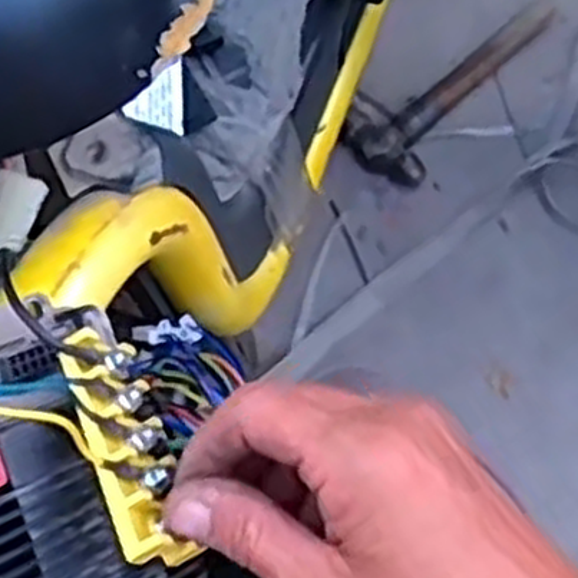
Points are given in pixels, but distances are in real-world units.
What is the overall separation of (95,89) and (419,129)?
2.583 ft

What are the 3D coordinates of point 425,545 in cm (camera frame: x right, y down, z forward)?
(4.0, 7.5, 32.3)

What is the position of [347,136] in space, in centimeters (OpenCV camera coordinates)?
(6.2, -15.9, 110.1)

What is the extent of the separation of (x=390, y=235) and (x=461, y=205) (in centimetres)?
7.8

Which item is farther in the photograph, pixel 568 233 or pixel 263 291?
pixel 568 233

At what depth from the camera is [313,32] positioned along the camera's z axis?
29.58 inches

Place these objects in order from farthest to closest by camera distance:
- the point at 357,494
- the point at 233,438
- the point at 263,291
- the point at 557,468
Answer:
the point at 557,468
the point at 263,291
the point at 233,438
the point at 357,494

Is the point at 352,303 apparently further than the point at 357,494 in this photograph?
Yes

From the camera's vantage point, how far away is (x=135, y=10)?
357 mm

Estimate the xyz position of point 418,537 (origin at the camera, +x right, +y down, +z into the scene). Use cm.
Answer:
(3.8, 7.3, 32.3)

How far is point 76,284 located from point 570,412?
0.663 meters

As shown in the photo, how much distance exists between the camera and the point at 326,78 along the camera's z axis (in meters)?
0.802

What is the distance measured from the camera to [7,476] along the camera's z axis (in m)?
0.371

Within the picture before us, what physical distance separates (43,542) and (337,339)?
0.690m

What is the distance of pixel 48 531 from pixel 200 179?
26.0 cm

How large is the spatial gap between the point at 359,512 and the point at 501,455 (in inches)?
27.88

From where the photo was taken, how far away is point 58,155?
0.500 metres

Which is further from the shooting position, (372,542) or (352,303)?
(352,303)

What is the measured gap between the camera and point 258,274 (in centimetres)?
73.2

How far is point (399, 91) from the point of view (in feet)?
3.785

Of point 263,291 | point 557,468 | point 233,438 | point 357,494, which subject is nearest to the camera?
point 357,494

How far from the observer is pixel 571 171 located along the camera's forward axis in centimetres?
108.0

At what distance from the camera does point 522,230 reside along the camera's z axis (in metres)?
1.067
